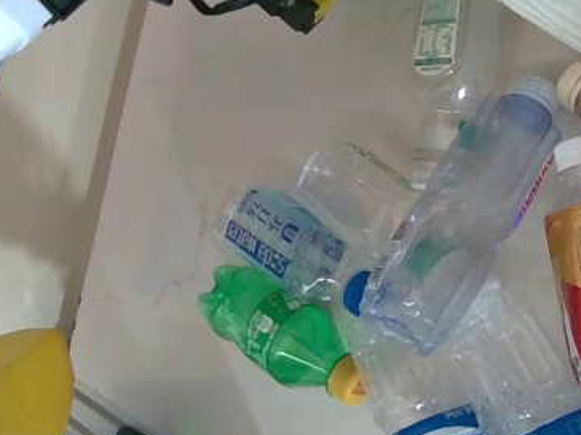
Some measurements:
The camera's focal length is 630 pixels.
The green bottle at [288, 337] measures 56 mm across.
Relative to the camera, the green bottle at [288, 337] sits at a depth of 447 mm.
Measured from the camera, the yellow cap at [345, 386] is 420 mm away.
